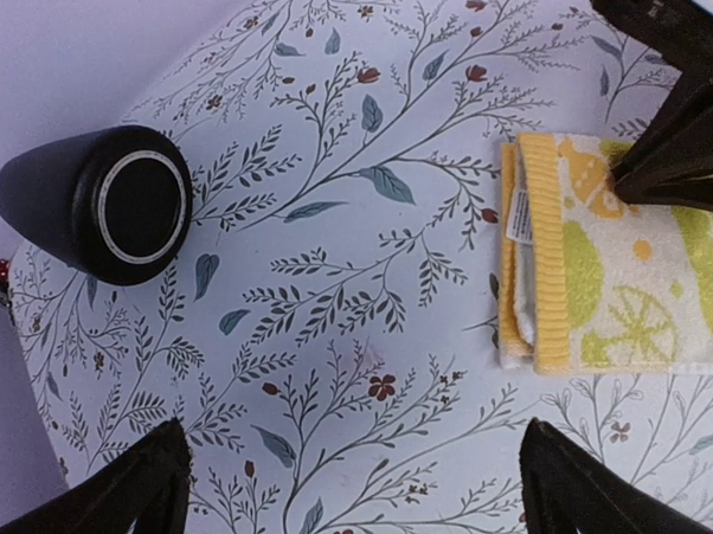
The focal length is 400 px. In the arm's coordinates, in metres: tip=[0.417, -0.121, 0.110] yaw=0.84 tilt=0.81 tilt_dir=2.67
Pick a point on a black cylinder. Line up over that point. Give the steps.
Black cylinder: pixel (100, 199)
Spot straight below the gripper: (410, 414)
Error right in the image: about -0.147 m
Error up in the image: about 0.102 m
Image right, in the arm's axes = (cos(yaw), sin(yaw)) = (cos(0.84), sin(0.84)) = (0.667, 0.745)
Image up, in the arm's axes = (-sin(yaw), cos(yaw)) = (-0.745, 0.667)
Move = error right * image right + error up * image up = -0.147 * (0.667, 0.745) + 0.102 * (-0.745, 0.667) = (-0.174, -0.041) m
New position = tip + move = (0.417, -0.121) + (-0.174, -0.041) = (0.243, -0.162) m
Distance to move = sqrt((-0.174)^2 + (-0.041)^2) = 0.179 m
Lined up already (within 0.02 m)? 0.179 >= 0.02, so no
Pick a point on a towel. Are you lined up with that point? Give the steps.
Towel: pixel (615, 285)
Spot straight below the gripper: (410, 414)
Error right in the image: about 0.107 m
Error up in the image: about 0.054 m
Image right, in the arm's axes = (cos(yaw), sin(yaw)) = (cos(0.84), sin(0.84)) = (0.667, 0.745)
Image up, in the arm's axes = (-sin(yaw), cos(yaw)) = (-0.745, 0.667)
Move = error right * image right + error up * image up = 0.107 * (0.667, 0.745) + 0.054 * (-0.745, 0.667) = (0.031, 0.116) m
New position = tip + move = (0.417, -0.121) + (0.031, 0.116) = (0.448, -0.005) m
Distance to move = sqrt(0.031^2 + 0.116^2) = 0.120 m
Lined up (within 0.02 m)? 0.120 >= 0.02, so no
